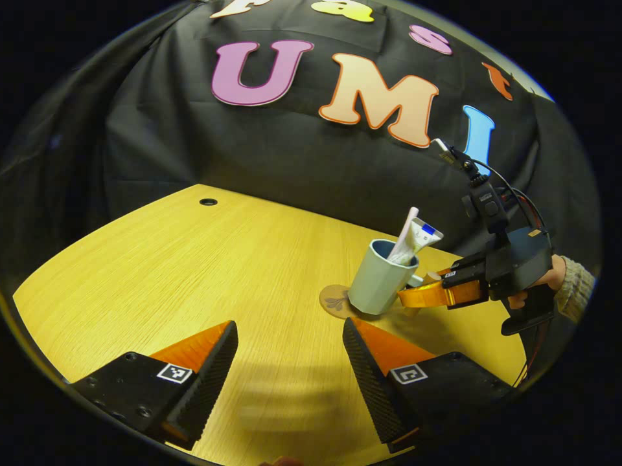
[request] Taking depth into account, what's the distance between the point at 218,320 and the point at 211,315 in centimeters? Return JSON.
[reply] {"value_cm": 1.3}
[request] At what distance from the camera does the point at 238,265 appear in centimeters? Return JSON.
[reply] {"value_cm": 34.0}
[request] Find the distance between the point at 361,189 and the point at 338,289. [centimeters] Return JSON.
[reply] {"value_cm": 37.6}
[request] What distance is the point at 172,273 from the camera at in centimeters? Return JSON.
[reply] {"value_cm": 26.9}
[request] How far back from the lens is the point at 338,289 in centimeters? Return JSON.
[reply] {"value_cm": 34.9}
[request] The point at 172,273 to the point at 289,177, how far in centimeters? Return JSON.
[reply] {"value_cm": 44.5}
